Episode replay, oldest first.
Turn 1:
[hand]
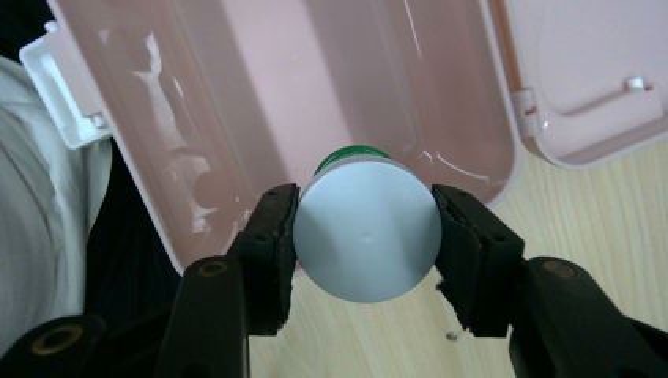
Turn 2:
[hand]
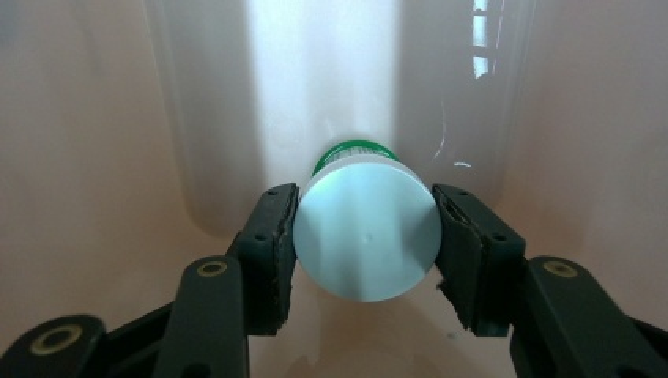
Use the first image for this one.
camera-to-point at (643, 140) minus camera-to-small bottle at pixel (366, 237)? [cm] ~7.3 cm
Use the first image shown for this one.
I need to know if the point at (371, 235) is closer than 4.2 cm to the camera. No
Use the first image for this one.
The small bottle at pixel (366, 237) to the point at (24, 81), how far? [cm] ~35.0 cm
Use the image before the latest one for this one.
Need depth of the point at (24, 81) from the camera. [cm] ~28.6 cm
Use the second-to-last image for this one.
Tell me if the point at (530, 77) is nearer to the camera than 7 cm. No
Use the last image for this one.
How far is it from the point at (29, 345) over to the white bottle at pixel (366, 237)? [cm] ~6.3 cm
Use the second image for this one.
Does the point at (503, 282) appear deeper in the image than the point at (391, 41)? No
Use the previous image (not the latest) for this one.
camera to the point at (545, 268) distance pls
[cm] ~6.6 cm
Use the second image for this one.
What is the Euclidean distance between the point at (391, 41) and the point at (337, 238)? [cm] ~8.6 cm
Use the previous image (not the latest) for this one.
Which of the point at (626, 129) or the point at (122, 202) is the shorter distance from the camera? The point at (626, 129)
